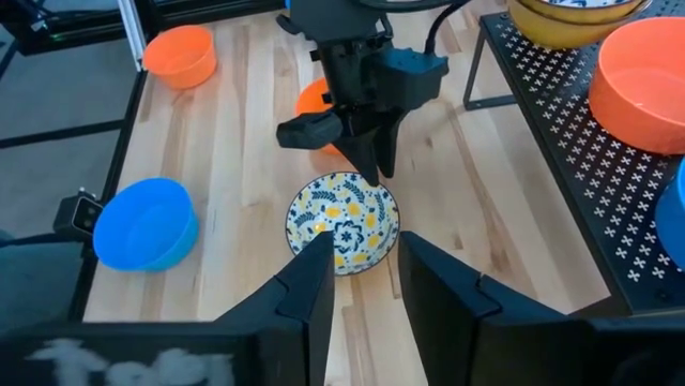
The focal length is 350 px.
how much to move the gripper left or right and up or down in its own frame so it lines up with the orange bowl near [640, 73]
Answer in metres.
Right by 0.255 metres and up by 0.046 metres
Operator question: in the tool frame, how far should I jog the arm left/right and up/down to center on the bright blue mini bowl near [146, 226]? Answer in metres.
Left by 0.264 metres and down by 0.145 metres
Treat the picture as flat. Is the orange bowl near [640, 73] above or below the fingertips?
Above
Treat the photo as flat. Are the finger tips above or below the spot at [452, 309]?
Above
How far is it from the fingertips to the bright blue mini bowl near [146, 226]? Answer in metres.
Approx. 0.432 metres
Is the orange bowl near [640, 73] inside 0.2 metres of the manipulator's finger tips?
No
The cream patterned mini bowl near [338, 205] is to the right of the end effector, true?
No
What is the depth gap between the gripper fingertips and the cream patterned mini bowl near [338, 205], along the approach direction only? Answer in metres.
Approx. 0.287 metres
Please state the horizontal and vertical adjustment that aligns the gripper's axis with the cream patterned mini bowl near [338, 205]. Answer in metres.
Left by 0.013 metres and down by 0.105 metres
